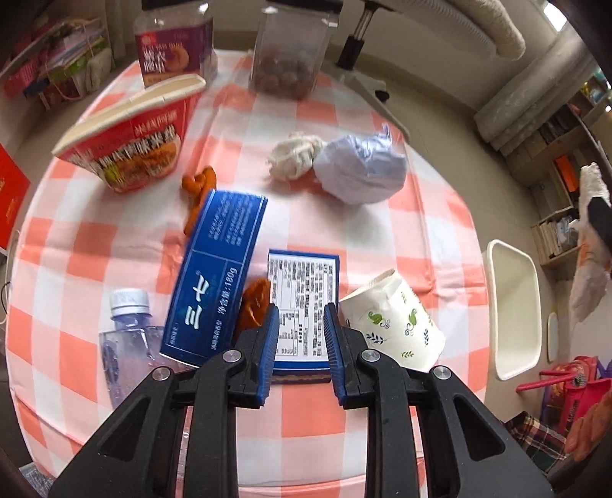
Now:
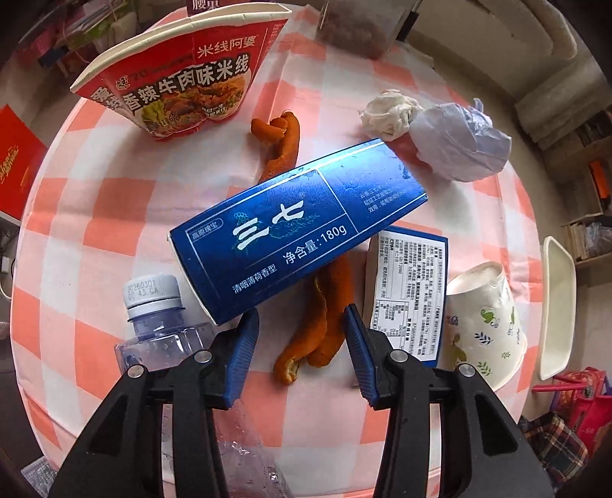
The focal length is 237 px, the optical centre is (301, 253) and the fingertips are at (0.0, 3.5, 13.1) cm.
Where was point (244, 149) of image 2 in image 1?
[178, 200]
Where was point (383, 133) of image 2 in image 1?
[289, 173]
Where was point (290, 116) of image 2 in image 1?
[209, 170]
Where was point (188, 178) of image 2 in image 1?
[140, 223]
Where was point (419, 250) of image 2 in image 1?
[307, 267]
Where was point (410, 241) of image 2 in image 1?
[299, 260]
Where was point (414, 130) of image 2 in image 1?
[316, 165]
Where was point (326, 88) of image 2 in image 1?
[249, 137]
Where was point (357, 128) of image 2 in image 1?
[268, 170]
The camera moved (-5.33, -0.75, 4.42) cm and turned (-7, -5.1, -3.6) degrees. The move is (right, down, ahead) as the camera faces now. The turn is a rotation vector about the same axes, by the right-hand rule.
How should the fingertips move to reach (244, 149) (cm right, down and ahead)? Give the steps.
Match in image 1: (178, 200)
Lens distortion: too large to triangulate
Estimated depth ~ 15.3 cm
Right of the camera ~ -4.0 cm
Down from the camera ~ -7.4 cm
From the fingertips = (right, down, depth) - fingertips = (-4.0, -7.4, 15.3) - (0.0, 3.5, 13.1) = (-4.0, -10.9, 2.2) cm
Between the fingers? no
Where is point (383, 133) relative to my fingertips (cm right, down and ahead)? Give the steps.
Match in image 1: (289, 173)
Lens distortion: too large to triangulate
Estimated depth ~ 16.1 cm
Right of the camera ~ 6.5 cm
Down from the camera ~ -9.4 cm
From the fingertips = (right, down, depth) - fingertips = (6.5, -9.4, 16.1) - (0.0, 3.5, 13.1) = (6.5, -12.9, 3.0) cm
Between the fingers? no
